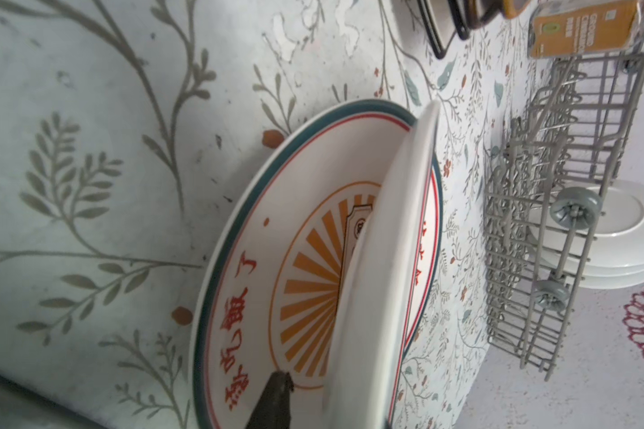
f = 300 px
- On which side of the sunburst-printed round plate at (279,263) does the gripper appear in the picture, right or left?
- right
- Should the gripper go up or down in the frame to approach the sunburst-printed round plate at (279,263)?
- up
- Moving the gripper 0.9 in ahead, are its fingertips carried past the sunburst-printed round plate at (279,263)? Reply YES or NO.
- NO
